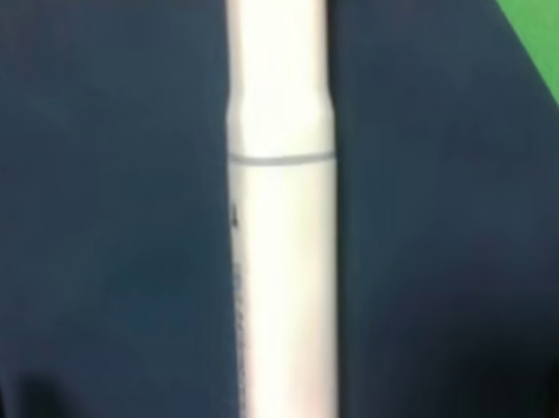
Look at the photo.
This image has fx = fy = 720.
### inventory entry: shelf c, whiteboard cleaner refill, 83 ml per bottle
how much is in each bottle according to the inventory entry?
83 ml

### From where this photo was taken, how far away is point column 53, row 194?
approximately 13.3 cm

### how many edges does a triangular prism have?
a triangular prism has nine edges.

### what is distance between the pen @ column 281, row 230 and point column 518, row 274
approximately 4.9 cm

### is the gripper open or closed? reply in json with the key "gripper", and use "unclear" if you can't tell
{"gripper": "unclear"}

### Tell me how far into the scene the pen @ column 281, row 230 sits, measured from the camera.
approximately 11.8 cm

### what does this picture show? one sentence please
a blurry close-up of a white, pen-like tube with a thin grey line around it, lying on a dark blue surface with a bit of green in the top right corner.

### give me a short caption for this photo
a white pen-like tube on a dark blue background.

